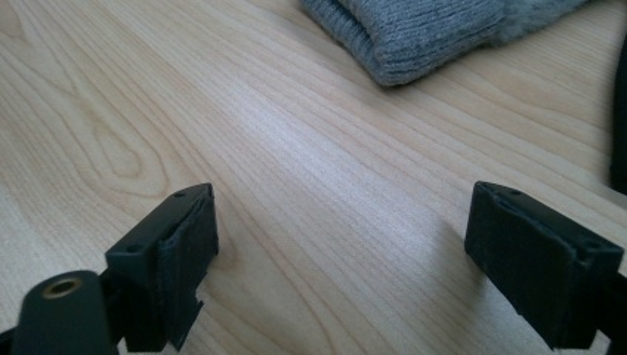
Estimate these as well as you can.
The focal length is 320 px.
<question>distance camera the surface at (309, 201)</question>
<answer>~0.110 metres</answer>
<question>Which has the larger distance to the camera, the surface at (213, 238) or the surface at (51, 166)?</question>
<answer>the surface at (51, 166)</answer>
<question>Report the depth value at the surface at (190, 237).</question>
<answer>~0.070 metres</answer>
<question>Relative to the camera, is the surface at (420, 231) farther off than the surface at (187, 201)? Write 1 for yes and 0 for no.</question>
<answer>1</answer>
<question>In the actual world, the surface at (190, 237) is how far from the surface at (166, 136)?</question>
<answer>~0.066 metres</answer>
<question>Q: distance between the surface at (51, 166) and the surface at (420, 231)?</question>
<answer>~0.133 metres</answer>
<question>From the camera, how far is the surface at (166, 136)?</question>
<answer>~0.122 metres</answer>
